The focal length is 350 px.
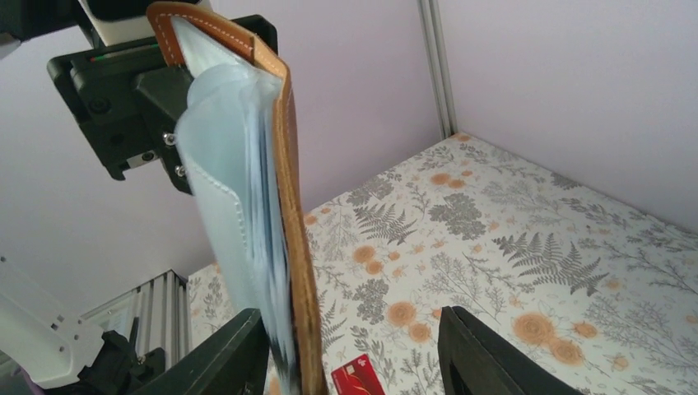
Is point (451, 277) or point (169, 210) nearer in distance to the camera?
point (451, 277)

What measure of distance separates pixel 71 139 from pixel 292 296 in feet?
2.282

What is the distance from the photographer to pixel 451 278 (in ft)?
1.755

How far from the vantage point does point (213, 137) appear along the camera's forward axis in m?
0.086

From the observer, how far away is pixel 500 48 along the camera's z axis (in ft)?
2.041

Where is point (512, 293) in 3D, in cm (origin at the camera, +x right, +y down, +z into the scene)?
(22.4, 12.8, 48.5)

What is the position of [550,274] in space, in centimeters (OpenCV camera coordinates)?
(27.9, 10.3, 49.0)

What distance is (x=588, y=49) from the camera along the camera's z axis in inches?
18.98

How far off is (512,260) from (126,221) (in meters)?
0.700

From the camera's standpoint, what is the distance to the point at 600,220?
0.532 m

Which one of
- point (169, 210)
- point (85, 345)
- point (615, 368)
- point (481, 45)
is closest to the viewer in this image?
point (615, 368)

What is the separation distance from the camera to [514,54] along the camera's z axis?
23.78 inches

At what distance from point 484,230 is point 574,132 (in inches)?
8.50

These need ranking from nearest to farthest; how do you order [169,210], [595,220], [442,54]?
[595,220]
[169,210]
[442,54]

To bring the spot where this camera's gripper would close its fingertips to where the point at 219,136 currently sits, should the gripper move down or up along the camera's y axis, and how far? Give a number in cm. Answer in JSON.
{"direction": "up", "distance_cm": 5.0}

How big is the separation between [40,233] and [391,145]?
0.720 metres

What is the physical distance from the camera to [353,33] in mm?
694

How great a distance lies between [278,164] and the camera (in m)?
0.082

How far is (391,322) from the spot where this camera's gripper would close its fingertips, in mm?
439

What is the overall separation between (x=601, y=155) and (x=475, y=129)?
0.976 feet

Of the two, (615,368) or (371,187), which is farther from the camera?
(371,187)

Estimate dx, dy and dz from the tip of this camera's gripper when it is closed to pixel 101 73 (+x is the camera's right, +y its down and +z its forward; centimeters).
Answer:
(-10.4, -8.6, 4.8)

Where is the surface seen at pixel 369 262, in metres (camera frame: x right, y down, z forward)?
(0.034, 0.107, 0.611)

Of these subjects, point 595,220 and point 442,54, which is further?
point 442,54

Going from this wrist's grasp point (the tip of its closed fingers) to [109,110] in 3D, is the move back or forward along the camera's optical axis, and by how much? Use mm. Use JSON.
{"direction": "forward", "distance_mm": 58}

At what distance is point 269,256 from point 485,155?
746mm

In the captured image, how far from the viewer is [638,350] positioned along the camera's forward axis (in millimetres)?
385
